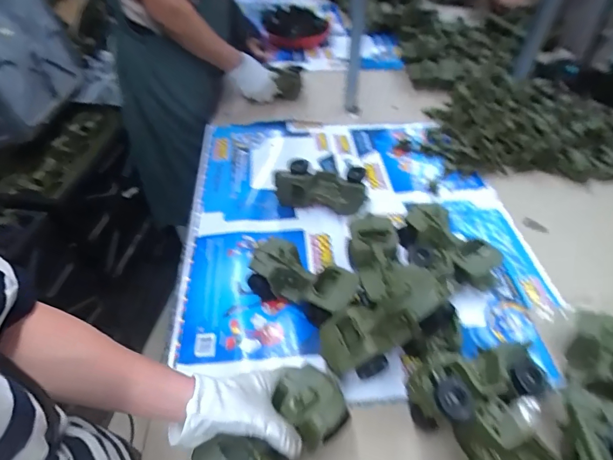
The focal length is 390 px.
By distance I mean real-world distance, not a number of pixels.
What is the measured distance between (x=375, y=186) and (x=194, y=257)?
0.41 metres

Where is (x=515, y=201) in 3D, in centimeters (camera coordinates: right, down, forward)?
(49.8, -6.9, 93.4)

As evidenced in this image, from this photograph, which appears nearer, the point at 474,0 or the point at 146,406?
the point at 146,406

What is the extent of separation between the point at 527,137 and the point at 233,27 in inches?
30.54

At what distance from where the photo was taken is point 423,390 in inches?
17.79

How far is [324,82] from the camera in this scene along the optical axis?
119.0 cm

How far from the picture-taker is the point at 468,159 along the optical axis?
34.59 inches

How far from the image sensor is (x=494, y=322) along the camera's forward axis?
1.996 feet

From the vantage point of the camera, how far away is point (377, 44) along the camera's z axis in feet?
4.71

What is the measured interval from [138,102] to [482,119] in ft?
2.87

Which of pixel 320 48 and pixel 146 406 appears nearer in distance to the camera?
pixel 146 406

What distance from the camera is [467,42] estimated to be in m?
1.27

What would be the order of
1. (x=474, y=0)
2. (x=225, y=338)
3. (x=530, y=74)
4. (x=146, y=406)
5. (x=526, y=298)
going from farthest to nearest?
(x=474, y=0), (x=530, y=74), (x=526, y=298), (x=225, y=338), (x=146, y=406)

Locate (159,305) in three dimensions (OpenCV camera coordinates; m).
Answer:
(-0.436, 0.223, 1.160)

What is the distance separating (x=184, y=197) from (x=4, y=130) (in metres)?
0.48

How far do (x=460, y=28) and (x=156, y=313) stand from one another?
132.7 centimetres

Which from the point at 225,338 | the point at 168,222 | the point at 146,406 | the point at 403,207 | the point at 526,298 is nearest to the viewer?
the point at 146,406

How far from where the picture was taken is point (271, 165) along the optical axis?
0.91m

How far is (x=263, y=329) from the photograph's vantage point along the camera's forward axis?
1.977 ft

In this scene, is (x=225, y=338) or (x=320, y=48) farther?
(x=320, y=48)

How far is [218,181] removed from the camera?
0.85m

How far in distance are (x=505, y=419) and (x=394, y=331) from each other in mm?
157

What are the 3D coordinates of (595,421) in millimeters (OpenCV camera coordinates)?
(301, 200, 408)
